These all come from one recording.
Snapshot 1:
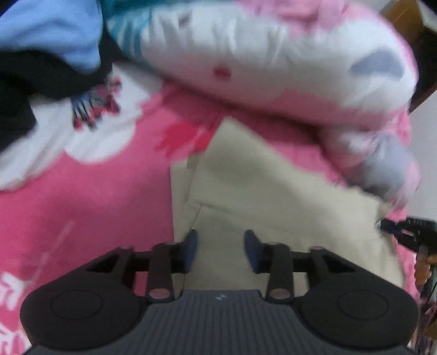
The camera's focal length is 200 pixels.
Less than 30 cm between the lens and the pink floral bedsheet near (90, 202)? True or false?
true

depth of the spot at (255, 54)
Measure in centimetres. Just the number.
18.5

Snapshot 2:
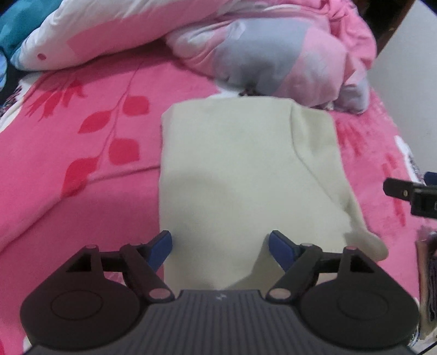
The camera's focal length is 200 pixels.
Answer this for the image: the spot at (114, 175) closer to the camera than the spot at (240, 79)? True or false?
true

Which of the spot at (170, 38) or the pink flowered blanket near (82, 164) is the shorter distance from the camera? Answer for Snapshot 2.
pink flowered blanket near (82, 164)

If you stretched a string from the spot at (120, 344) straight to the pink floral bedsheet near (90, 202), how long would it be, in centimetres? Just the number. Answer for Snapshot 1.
15.6

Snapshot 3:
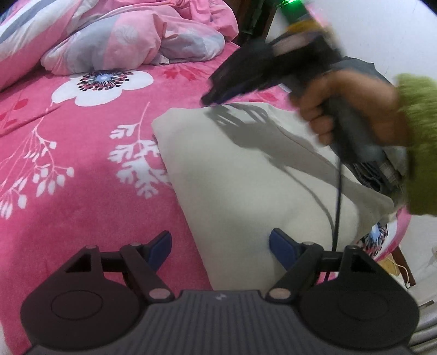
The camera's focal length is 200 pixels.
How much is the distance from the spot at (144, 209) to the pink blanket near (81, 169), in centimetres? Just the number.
10.2

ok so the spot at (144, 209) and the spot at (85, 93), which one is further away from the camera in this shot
spot at (85, 93)

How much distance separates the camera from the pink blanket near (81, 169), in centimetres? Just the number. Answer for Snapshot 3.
20.5

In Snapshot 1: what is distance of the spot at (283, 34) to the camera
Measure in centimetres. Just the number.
16.5

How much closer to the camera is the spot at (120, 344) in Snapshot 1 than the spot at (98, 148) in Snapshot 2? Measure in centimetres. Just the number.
19.1

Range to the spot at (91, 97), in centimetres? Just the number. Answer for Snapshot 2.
26.0

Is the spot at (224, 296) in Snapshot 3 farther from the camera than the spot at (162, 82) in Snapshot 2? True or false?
false

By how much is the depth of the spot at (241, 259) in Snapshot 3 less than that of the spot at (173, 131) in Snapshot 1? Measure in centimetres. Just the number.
8.7

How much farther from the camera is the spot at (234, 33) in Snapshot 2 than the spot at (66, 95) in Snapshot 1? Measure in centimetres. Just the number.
10.4

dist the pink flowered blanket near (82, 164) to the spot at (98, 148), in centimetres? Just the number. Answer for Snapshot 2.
3.0

